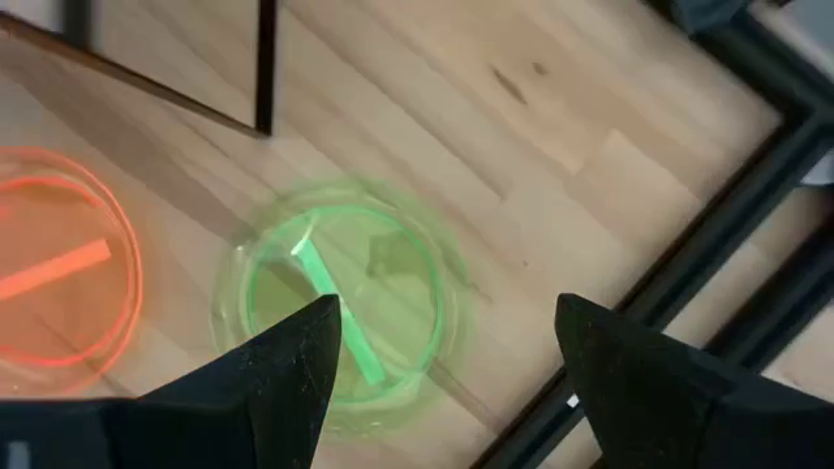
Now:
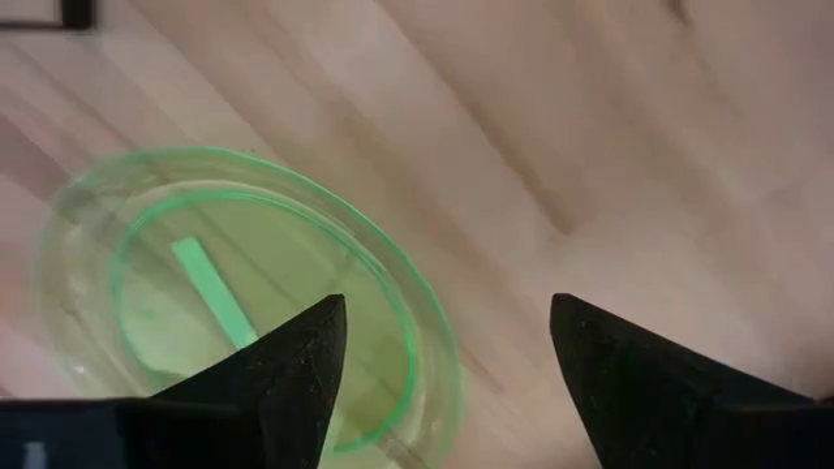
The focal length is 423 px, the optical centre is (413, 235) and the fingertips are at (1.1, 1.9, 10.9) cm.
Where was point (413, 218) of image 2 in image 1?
[431, 204]
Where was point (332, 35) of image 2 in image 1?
[379, 121]
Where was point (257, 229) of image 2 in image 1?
[348, 229]
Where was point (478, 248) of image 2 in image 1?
[465, 215]
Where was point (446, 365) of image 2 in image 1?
[460, 293]
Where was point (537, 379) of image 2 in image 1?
[513, 290]
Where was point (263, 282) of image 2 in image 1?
[350, 262]
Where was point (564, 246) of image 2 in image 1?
[505, 206]
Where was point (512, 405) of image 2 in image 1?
[500, 312]
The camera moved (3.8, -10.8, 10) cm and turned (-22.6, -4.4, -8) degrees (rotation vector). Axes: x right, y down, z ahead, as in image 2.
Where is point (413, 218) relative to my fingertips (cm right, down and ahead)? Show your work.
In image 1: (431, 204)
Lens distortion: small
Without the rotation = (431, 204) rotated by (22.6, 4.4, 8) degrees = (485, 27)
Disparity in y = 27 - 218 = -191 px
Pixels from centre = 27 - 235 = -208 px
Depth = (focal length * move down - pixels from centre * move ahead) / disparity = (423 * (-10.8) - (-208) * 10) / (-191) = (-4568.4 - (-2080)) / (-191) = -2488.4 / (-191) = 13.0 cm
Right of the camera = (x - centre x) * depth / focal length = (413 - 413) * 13.0 / 423 = 0.0 cm
Down from the camera = (y - centre y) * depth / focal length = (218 - 235) * 13.0 / 423 = -0.5 cm
From the fingertips = (right, down, depth) - fingertips = (0.0, -0.5, 13.0) - (1.1, 1.9, 10.9) = (-1.1, -2.4, 2.1) cm
Between the fingers? no
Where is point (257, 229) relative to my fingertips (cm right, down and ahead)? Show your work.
In image 1: (348, 229)
Lens distortion: small
Without the rotation = (348, 229) rotated by (22.6, 4.4, 8) degrees = (391, 45)
Disparity in y = 45 - 229 = -184 px
Pixels from centre = 45 - 235 = -190 px
Depth = (focal length * move down - pixels from centre * move ahead) / disparity = (423 * (-10.8) - (-190) * 10) / (-184) = (-4568.4 - (-1900)) / (-184) = -2668.4 / (-184) = 14.5 cm
Right of the camera = (x - centre x) * depth / focal length = (257 - 413) * 14.5 / 423 = -5.3 cm
Down from the camera = (y - centre y) * depth / focal length = (229 - 235) * 14.5 / 423 = -0.2 cm
From the fingertips = (right, down, depth) - fingertips = (-5.3, -0.2, 14.5) - (1.1, 1.9, 10.9) = (-6.4, -2.1, 3.6) cm
Between the fingers? no
